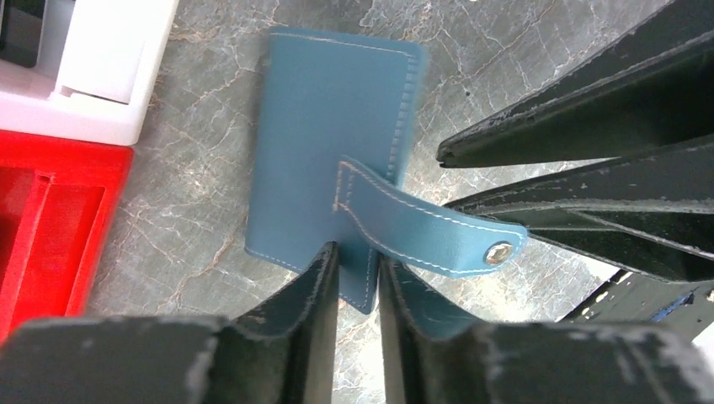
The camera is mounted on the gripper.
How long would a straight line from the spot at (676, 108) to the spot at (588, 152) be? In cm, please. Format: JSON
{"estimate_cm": 2.5}

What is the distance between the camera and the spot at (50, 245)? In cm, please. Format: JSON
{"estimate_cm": 12.8}

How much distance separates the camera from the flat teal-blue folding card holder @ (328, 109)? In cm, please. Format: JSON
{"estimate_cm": 14.4}

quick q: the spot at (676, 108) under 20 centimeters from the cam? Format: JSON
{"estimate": true}

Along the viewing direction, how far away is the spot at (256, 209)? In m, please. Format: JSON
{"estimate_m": 0.170}

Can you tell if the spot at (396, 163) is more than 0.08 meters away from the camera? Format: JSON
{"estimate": true}

